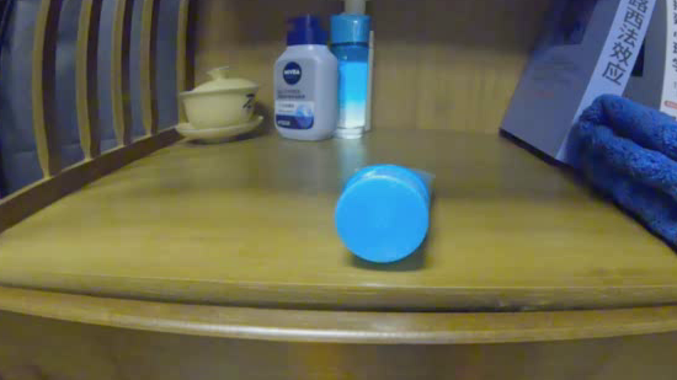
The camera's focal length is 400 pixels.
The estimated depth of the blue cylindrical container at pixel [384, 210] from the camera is 12.5 centimetres.
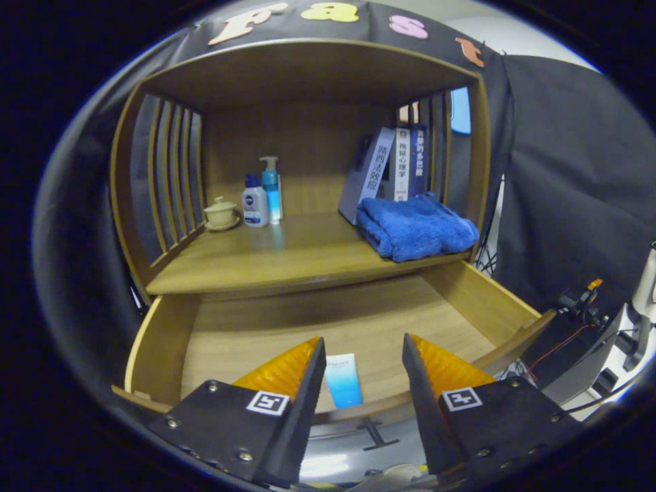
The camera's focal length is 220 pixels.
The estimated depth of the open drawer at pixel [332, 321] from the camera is 35.5 centimetres.
